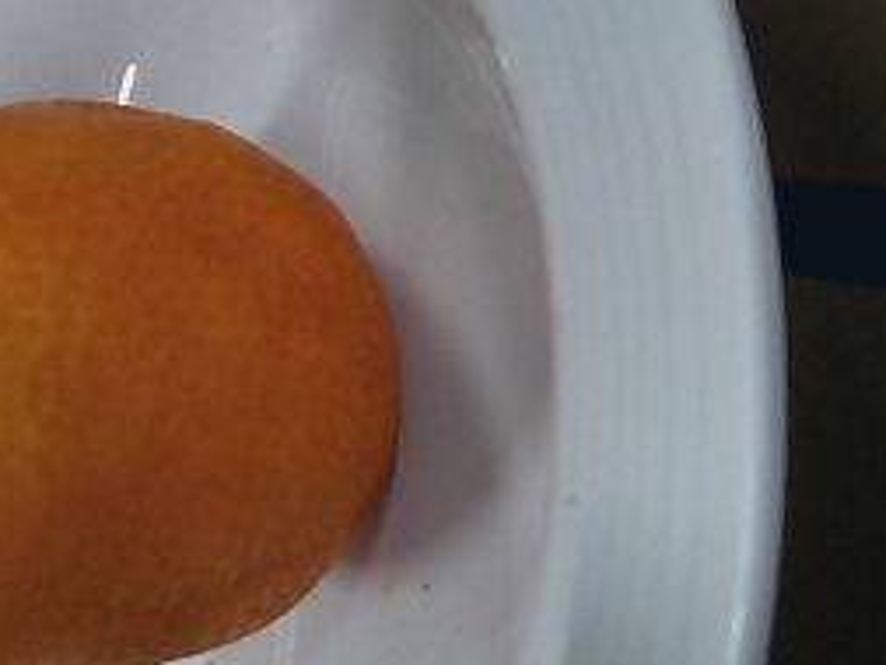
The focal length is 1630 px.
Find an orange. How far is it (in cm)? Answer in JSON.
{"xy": [85, 372], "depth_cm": 17.1}
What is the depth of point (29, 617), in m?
0.178
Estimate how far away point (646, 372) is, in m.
0.142
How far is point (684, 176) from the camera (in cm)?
13.8
